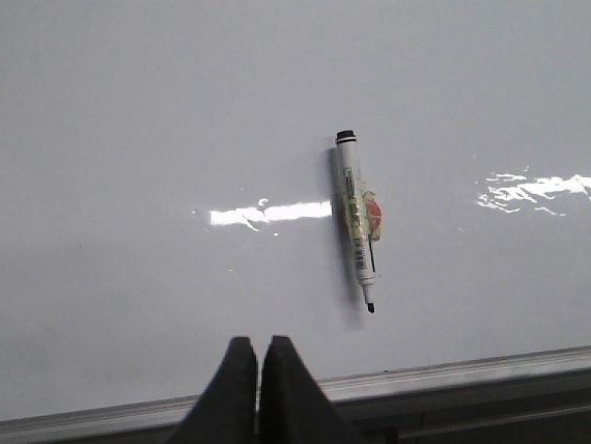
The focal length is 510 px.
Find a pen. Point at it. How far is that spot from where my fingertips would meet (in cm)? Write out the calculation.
Where the fingertips would meet: at (258, 373), depth ≈ 11.6 cm
Pen: at (347, 153), depth ≈ 37.6 cm
Ahead = object depth - fingertip depth = 37.6 - 11.6 = 26.0 cm
Right of the fingertips ≈ 6.5 cm
Down from the fingertips ≈ -8.8 cm
Straight-line distance = √(ahead² + right² + down²) = √(26.0² + 6.5² + (-8.8)²) = 28.2 cm
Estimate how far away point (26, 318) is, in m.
0.362
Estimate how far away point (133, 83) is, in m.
0.375
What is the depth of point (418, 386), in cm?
40.2
